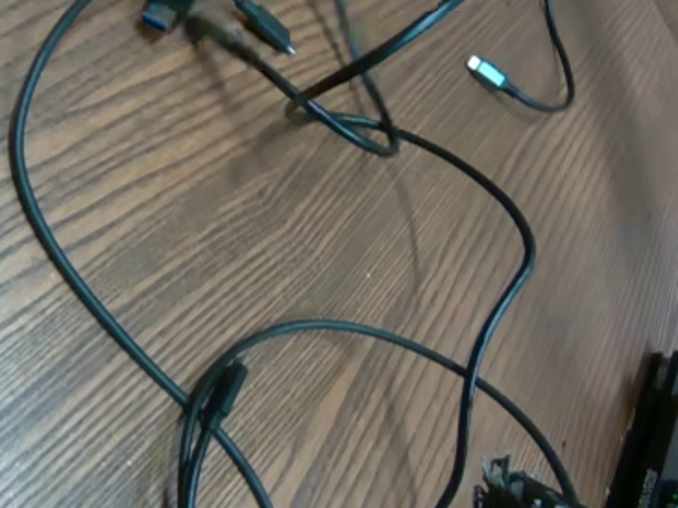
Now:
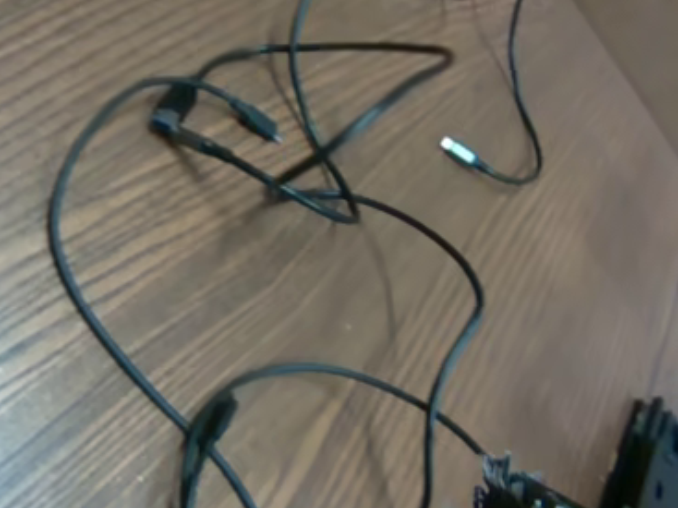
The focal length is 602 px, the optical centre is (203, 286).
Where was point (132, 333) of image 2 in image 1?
[117, 285]
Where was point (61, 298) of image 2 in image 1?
[28, 242]
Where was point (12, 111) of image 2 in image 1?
out of view
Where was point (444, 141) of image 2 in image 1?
[472, 61]
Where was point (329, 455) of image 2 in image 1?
[346, 425]
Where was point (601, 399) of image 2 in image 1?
[622, 353]
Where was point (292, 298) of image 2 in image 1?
[306, 242]
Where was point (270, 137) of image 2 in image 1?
[282, 48]
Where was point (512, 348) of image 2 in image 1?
[537, 298]
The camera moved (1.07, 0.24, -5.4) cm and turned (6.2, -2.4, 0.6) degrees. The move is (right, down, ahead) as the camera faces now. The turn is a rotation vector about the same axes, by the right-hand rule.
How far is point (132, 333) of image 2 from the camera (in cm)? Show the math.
Match in image 1: (117, 285)
Lens distortion: small
Without the rotation = (117, 285) rotated by (-6.2, 2.4, -0.6) degrees = (143, 351)
Shift in y = 351 − 333 = 18 px
Pixels from centre = 351 − 286 = 65 px
Depth = (focal length × move down − pixels from centre × move ahead) ÷ shift = (602 × 0.24 − 65 × (-5.4)) ÷ 18 = (144.48 − (-351)) ÷ 18 = 495.48 ÷ 18 = 27.5 cm
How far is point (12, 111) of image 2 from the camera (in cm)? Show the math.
Match in image 1: out of view, so can't triangulate
Estimated depth ≈ 28.6 cm
